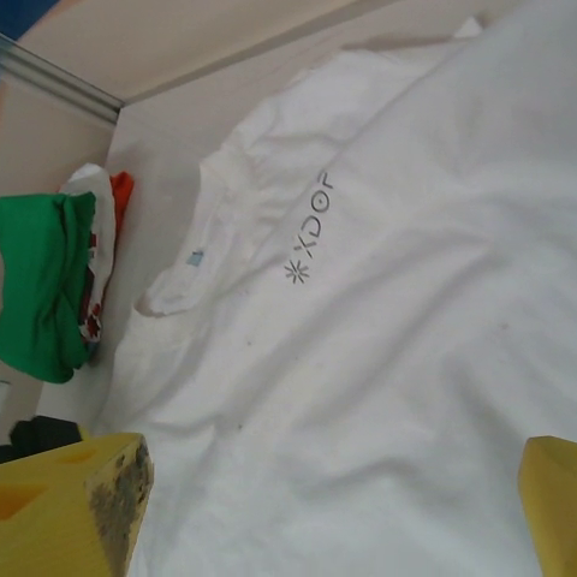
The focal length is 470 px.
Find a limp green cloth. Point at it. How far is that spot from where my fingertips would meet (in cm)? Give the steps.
Where the fingertips would meet: pixel (335, 457), depth ≈ 9.4 cm
Limp green cloth: pixel (43, 228), depth ≈ 47.8 cm
Ahead = object depth − fingertip depth = 47.8 − 9.4 = 38.4 cm
Right of the fingertips ≈ -29.2 cm
Down from the fingertips ≈ -9.4 cm
Total distance = √(ahead² + right² + down²) = √(38.4² + (-29.2)² + (-9.4)²) = 49.1 cm
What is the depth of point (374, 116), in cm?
32.6
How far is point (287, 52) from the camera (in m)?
0.42
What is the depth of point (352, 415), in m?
0.28
